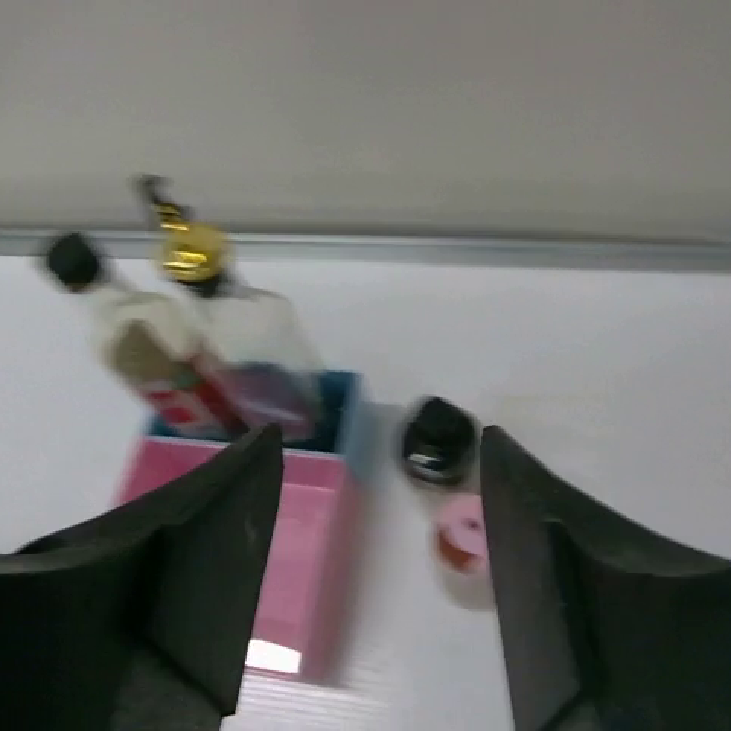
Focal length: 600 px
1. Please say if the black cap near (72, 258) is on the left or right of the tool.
Left
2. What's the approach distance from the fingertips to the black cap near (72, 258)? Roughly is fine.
17 cm
